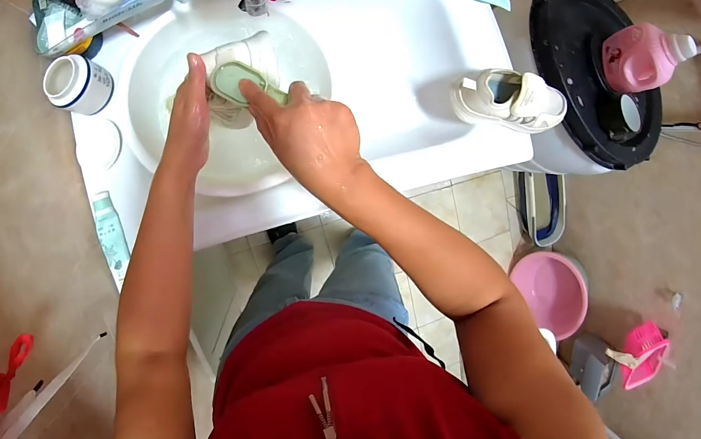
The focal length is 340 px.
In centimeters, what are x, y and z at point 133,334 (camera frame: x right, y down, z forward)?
(-21.7, 11.5, 27.2)

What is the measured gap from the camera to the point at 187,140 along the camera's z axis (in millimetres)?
310

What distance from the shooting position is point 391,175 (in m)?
0.56

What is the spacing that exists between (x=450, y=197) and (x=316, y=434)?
1314 millimetres

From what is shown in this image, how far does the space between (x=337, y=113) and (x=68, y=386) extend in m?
0.45

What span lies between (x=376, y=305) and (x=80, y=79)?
0.62 m

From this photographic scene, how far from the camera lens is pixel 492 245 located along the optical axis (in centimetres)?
151.7

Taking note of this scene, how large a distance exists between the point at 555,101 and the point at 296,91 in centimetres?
51.3

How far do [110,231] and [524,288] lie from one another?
172.2 cm

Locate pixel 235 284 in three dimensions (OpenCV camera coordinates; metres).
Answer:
(-0.410, 0.233, 1.129)

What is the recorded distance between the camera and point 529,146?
0.58 m

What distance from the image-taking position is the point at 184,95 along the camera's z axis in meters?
0.30

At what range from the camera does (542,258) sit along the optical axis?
1494mm

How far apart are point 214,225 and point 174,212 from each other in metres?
0.17

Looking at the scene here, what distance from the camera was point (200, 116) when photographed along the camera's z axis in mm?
312

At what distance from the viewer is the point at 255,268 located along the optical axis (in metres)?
1.22

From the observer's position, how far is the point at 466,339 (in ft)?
1.10

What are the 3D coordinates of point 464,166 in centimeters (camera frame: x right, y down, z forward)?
(20.5, -9.5, 56.9)
